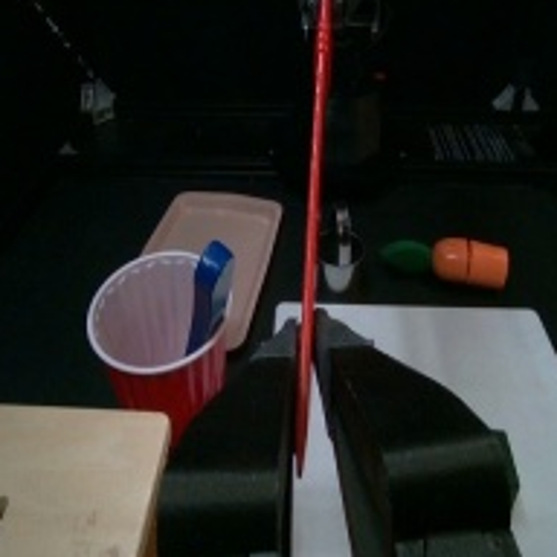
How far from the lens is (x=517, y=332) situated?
0.420m

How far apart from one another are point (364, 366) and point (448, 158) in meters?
0.645

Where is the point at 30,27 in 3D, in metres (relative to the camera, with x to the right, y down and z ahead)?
(-0.376, -0.286, 0.682)

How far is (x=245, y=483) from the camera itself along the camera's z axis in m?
0.072

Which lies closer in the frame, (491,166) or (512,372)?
(512,372)

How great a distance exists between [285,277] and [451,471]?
1.458ft

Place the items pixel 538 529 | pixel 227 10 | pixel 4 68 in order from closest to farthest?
pixel 538 529 < pixel 4 68 < pixel 227 10

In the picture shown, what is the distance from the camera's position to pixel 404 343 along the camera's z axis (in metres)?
0.422

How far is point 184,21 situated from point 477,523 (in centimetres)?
81.2

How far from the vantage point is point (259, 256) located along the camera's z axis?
1.766 feet

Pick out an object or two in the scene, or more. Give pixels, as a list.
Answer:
- red knife [317,152]

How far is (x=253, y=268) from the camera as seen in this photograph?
52.1 cm

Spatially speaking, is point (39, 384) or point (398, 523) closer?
point (398, 523)

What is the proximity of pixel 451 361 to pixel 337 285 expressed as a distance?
0.136 meters

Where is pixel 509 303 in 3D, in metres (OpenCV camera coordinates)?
(0.241, 0.019, 0.456)

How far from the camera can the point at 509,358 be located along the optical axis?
39.9 cm

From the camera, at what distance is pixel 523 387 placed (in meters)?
0.374

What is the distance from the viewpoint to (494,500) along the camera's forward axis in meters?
0.072
